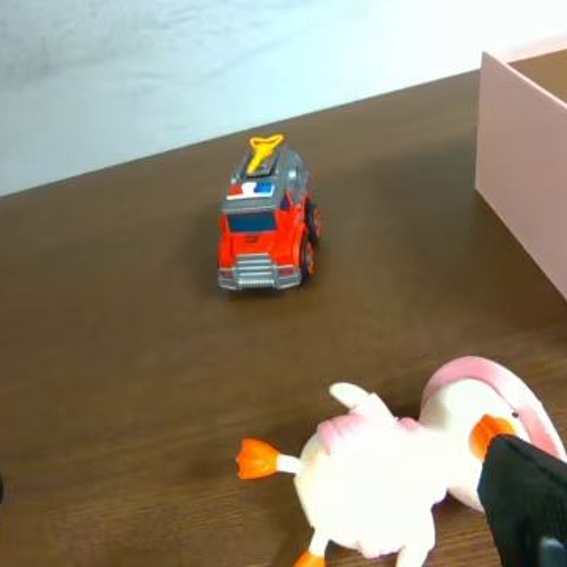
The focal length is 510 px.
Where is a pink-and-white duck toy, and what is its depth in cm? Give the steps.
Pixel: (380, 465)
Endpoints: (308, 517), (524, 384)
Span in pixels = √((524 - 308)² + (517 - 384)²) = 254 px
Real span ≈ 10.1 cm
Distance = focal length × real span / span in pixels = 510 × 10.1 / 254 = 20.3 cm
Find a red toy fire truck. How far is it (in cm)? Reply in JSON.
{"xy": [271, 227], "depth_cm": 32.5}
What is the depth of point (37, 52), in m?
0.525
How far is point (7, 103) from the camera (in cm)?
55.2
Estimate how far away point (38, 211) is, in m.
0.554
